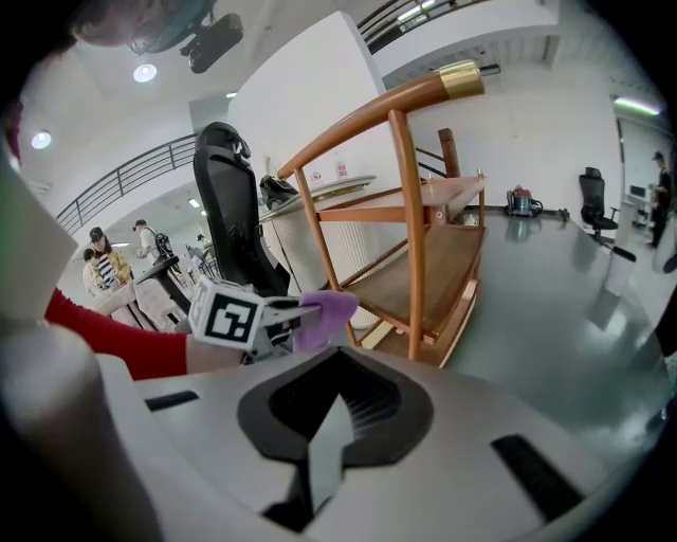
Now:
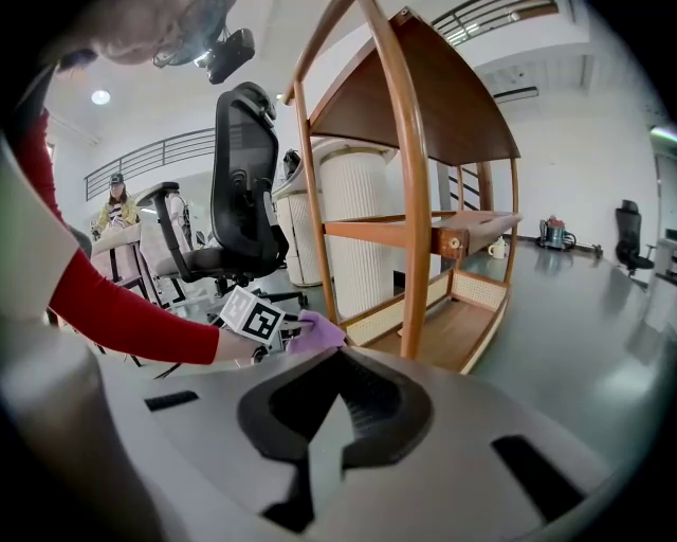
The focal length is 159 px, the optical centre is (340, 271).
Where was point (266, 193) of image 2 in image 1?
[260, 237]
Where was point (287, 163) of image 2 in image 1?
[265, 191]
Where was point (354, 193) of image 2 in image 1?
[346, 229]
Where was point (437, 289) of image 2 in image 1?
hidden
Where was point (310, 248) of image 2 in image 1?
[304, 263]
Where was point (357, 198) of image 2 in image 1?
[348, 233]
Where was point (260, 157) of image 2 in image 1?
[244, 198]
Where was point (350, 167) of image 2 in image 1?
hidden
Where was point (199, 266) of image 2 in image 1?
hidden
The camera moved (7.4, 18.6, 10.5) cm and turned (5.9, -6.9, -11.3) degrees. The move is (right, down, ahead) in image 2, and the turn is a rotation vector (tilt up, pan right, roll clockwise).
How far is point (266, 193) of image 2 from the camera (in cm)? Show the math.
In image 1: (260, 237)
Lens distortion: too large to triangulate
Estimated depth ≈ 57.5 cm
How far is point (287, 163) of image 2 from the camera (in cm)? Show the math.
In image 1: (265, 191)
Lens distortion: too large to triangulate
Estimated depth ≈ 84.2 cm
